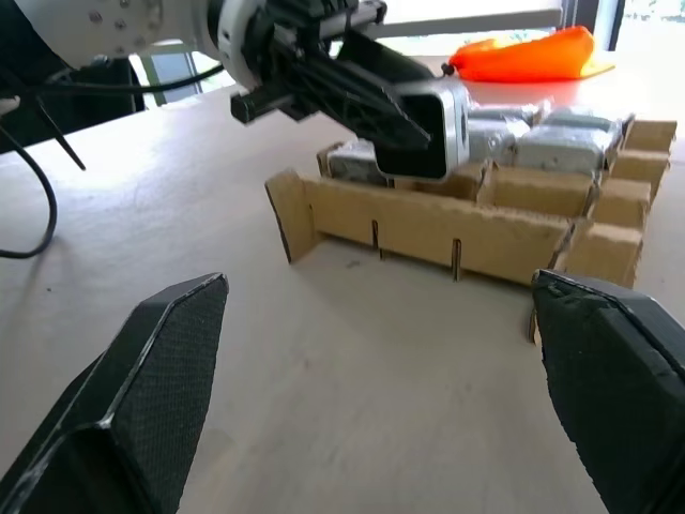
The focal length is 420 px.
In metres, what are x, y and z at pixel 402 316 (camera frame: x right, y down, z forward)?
(0.030, 0.027, 0.192)

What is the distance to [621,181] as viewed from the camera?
0.203 meters

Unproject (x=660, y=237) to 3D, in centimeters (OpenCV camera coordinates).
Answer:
(16.9, -1.0, 22.0)

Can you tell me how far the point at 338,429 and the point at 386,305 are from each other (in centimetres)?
6.9

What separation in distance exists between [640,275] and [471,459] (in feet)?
0.431

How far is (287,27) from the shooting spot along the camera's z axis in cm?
20.2

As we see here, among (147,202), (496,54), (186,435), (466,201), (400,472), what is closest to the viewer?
(186,435)

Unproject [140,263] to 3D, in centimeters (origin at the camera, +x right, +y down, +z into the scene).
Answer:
(-12.2, 0.5, 26.1)

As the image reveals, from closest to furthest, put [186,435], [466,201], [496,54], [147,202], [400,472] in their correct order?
[186,435] → [400,472] → [466,201] → [147,202] → [496,54]

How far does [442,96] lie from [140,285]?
189 millimetres

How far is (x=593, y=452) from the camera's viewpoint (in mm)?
74

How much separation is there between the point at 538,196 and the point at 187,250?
0.206 meters

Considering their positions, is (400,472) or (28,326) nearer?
(400,472)

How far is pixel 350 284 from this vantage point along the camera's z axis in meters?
0.219

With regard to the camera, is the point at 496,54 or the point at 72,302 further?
the point at 496,54

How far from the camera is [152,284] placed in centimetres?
24.0

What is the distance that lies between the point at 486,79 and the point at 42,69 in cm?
49.5

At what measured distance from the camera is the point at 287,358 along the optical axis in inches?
7.05

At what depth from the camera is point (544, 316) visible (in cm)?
9.1

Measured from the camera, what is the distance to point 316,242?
256mm

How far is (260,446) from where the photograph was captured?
5.68 inches

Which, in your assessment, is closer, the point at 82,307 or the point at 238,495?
the point at 238,495

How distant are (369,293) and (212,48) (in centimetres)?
15.9
